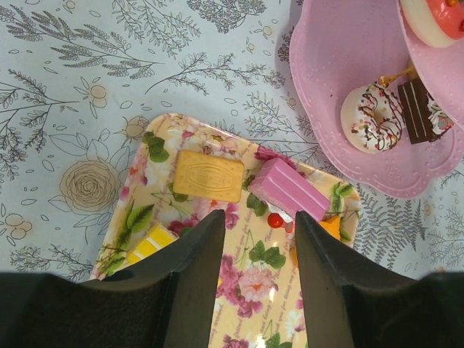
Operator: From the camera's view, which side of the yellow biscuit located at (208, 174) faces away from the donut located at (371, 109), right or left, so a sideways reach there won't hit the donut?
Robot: left
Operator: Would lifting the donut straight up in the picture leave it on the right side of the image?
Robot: yes
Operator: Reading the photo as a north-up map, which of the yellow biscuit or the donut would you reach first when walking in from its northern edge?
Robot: the donut
